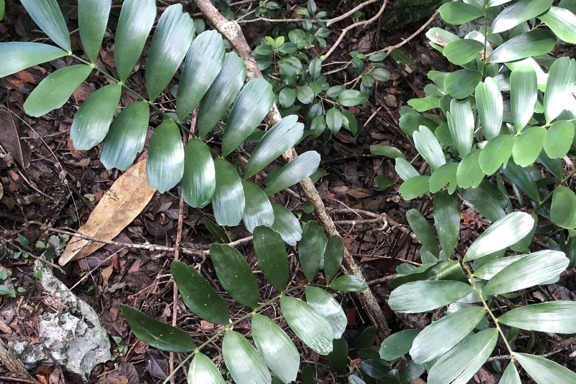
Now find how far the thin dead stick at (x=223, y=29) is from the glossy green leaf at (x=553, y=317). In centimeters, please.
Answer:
66.8cm
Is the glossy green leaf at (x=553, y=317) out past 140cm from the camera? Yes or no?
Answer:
no
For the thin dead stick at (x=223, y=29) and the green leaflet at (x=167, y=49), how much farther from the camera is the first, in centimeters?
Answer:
27.4cm
